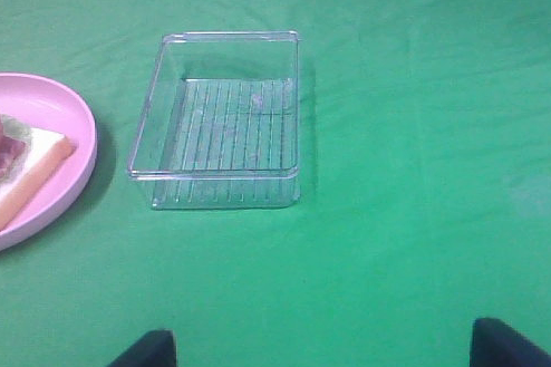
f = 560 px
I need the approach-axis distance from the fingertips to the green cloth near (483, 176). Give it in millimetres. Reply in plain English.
Along where the gripper points, the separation between its tips and the green cloth near (483, 176) is 360 millimetres.

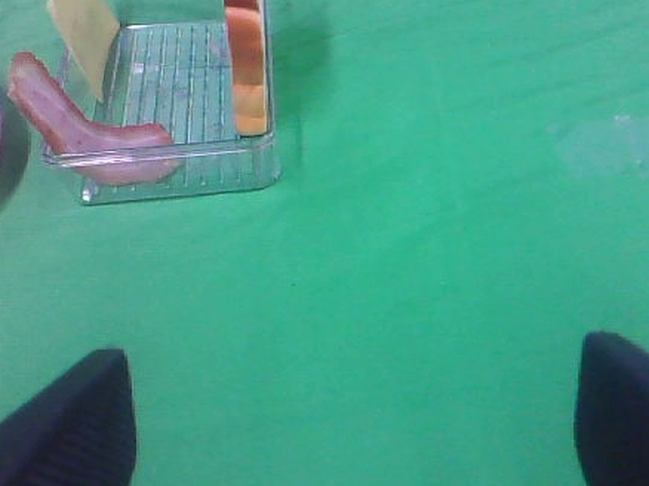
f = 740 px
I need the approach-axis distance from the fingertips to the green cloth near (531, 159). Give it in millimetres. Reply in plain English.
Along where the gripper points, the separation between its tips and the green cloth near (531, 159) is 345 millimetres.

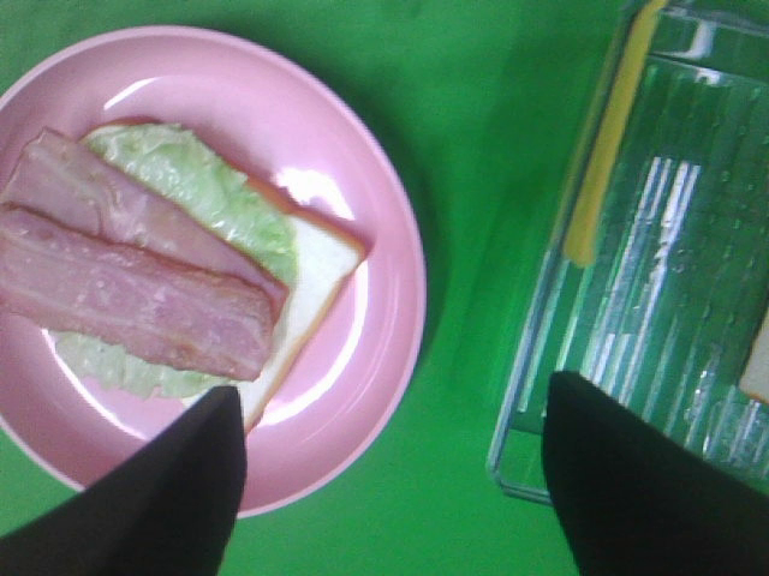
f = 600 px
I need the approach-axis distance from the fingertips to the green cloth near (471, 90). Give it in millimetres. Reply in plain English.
Along where the gripper points, the separation between its tips and the green cloth near (471, 90) is 171 millimetres.

